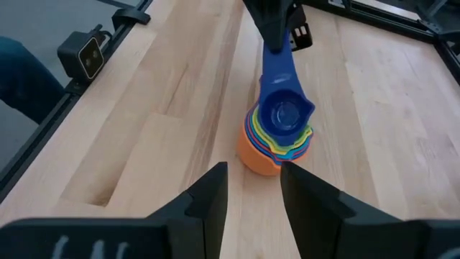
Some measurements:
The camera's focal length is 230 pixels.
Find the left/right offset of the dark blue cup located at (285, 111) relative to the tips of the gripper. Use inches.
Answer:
2.0in right
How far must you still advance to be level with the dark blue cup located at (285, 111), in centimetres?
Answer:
around 15.8cm
